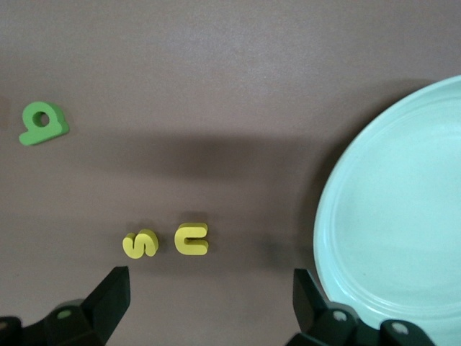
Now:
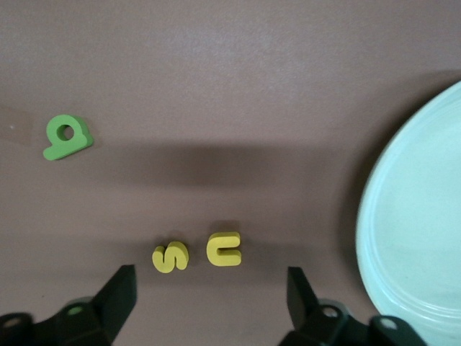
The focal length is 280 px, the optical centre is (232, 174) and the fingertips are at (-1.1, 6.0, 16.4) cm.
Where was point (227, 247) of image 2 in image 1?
[194, 237]
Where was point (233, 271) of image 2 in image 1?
[200, 260]
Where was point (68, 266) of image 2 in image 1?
[42, 248]
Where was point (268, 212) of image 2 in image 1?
[235, 205]
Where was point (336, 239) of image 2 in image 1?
[298, 234]
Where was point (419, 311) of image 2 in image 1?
[374, 306]
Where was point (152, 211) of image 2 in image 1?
[124, 199]
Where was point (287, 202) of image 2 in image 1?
[253, 196]
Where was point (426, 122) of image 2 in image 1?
[388, 128]
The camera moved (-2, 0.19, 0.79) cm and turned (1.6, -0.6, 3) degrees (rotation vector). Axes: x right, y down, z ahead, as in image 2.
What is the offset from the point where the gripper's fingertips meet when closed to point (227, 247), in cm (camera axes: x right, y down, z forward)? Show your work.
In image 1: (194, 237)
Lens distortion: small
Corrected for the turn = (194, 237) rotated by (-1.6, 0.6, -3) degrees = (200, 247)
Disparity in x = 200 - 227 = -27 px
Pixels from centre = 200 - 232 = -32 px
Depth = (focal length * move right - pixels from centre * move ahead) / disparity = (280 * (-2) - (-32) * 0.79) / (-27) = (-560 - (-25.28)) / (-27) = -534.72 / (-27) = 19.8 cm
Right of the camera = (x - centre x) * depth / focal length = (227 - 232) * 19.8 / 280 = -0.4 cm
Down from the camera = (y - centre y) * depth / focal length = (247 - 174) * 19.8 / 280 = 5.2 cm
Offset = (right, down, depth) - fingertips = (-0.4, 5.2, 19.8) - (-1.1, 6.0, 16.4) = (0.7, -0.8, 3.4) cm
Would closing now pinch that exact spot? no
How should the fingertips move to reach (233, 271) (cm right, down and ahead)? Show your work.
In image 1: (200, 260)
Lens distortion: small
Corrected for the turn = (200, 260) rotated by (-1.6, 0.6, -3) degrees = (207, 270)
Disparity in x = 207 - 233 = -26 px
Pixels from centre = 207 - 232 = -25 px
Depth = (focal length * move right - pixels from centre * move ahead) / disparity = (280 * (-2) - (-25) * 0.79) / (-26) = (-560 - (-19.75)) / (-26) = -540.25 / (-26) = 20.8 cm
Right of the camera = (x - centre x) * depth / focal length = (233 - 232) * 20.8 / 280 = 0.1 cm
Down from the camera = (y - centre y) * depth / focal length = (271 - 174) * 20.8 / 280 = 7.2 cm
Offset = (right, down, depth) - fingertips = (0.1, 7.2, 20.8) - (-1.1, 6.0, 16.4) = (1.2, 1.2, 4.4) cm
Would closing now pinch that exact spot? no
